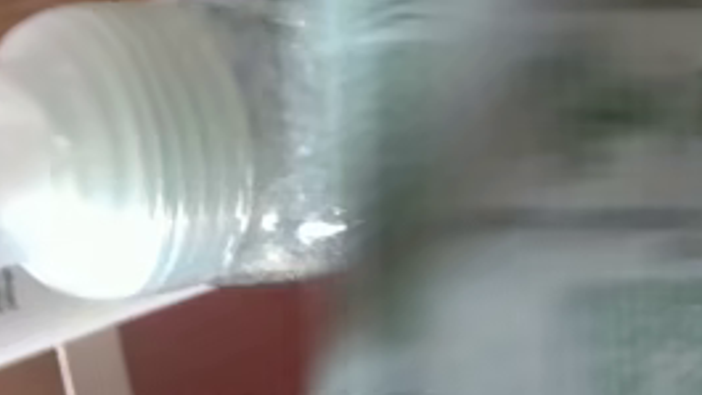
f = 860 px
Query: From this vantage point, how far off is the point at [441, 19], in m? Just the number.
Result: 0.086
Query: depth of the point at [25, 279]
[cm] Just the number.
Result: 17.1
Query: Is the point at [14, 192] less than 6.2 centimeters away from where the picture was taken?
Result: No.
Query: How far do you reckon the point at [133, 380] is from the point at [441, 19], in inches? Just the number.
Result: 6.6
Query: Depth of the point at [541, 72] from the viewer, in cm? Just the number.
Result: 8.4
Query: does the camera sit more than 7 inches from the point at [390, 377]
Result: No.
